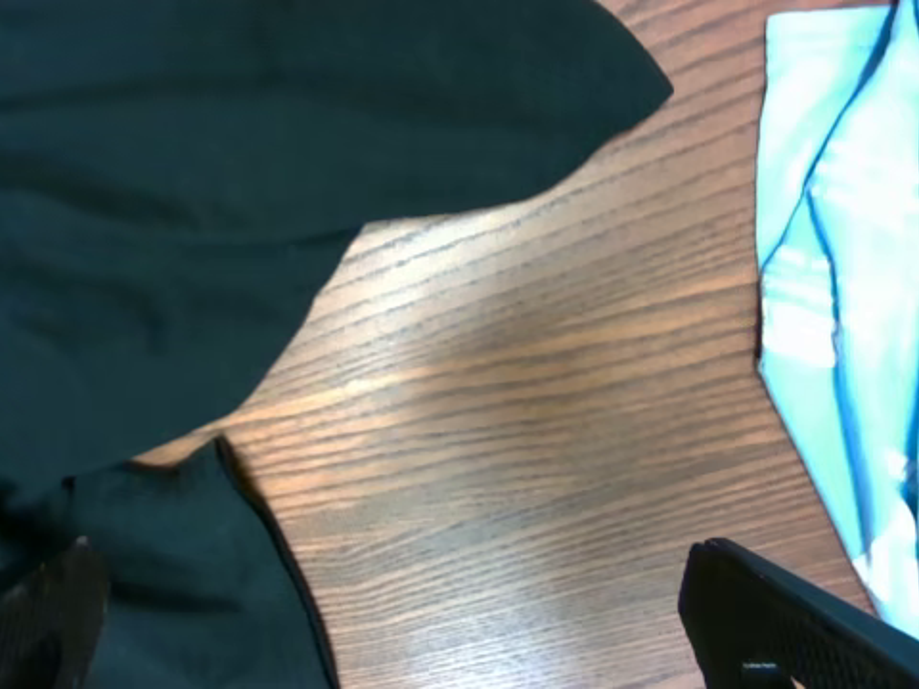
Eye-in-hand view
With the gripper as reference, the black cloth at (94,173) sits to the left.
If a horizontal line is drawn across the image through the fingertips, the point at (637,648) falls below it.
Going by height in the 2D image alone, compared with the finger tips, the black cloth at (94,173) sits higher.
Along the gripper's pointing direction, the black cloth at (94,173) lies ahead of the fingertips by 220 millimeters.
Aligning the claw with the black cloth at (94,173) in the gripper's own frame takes 140 millimeters left and 23 millimeters up.
